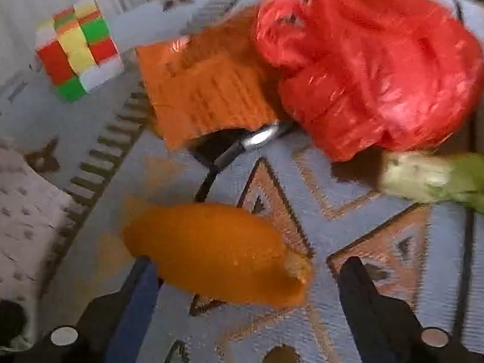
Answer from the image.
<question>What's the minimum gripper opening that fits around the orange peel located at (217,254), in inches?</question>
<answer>~1.6 in</answer>
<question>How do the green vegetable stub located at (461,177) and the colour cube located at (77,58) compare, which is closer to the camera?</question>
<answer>the green vegetable stub</answer>
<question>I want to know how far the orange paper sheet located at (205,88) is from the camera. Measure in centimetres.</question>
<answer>~18.1 cm</answer>
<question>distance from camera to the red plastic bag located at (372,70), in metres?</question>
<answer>~0.137 m</answer>
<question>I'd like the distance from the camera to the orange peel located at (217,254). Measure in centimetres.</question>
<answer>~13.5 cm</answer>
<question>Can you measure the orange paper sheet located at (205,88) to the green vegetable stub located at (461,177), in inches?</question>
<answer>~5.1 in</answer>
